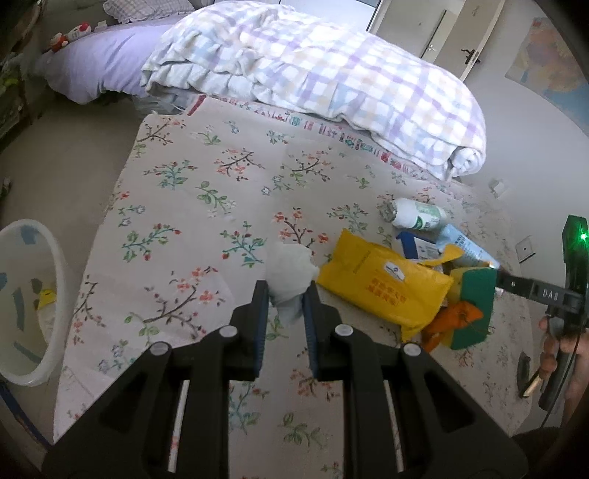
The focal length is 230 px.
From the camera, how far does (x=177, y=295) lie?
0.15m

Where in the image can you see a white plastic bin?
(55, 265)

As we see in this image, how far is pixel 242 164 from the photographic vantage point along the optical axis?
0.24 m

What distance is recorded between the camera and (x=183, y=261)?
0.551 feet

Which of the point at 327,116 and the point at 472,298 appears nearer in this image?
the point at 472,298

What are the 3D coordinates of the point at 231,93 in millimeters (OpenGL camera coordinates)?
(-93, 238, -332)

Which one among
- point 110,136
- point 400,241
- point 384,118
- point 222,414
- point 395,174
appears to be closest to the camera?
point 222,414

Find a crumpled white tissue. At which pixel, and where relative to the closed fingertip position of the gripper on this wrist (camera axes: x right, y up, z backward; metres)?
(290, 272), offset (0.003, 0.012, 0.008)

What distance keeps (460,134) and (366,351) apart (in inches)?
14.74

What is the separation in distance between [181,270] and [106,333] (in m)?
0.08

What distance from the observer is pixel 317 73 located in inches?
11.01

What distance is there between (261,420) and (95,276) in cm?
16.9

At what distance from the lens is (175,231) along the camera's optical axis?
18.0cm

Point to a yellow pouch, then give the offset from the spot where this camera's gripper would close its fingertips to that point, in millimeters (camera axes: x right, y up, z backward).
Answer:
[383, 283], offset (85, -11, -50)

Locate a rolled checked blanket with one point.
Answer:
(331, 74)

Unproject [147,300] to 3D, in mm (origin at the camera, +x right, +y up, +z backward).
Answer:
(-104, -51, -141)

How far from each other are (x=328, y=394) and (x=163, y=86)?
0.54 metres

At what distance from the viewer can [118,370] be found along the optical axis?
0.10 metres

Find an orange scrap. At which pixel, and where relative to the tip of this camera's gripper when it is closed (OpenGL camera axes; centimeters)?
(452, 320), offset (16.8, -5.4, -3.7)

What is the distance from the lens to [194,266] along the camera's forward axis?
0.17 m

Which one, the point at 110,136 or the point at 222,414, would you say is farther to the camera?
the point at 110,136

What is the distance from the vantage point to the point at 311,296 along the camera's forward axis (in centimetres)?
10.6

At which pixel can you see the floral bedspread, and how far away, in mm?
[206,192], 211 mm
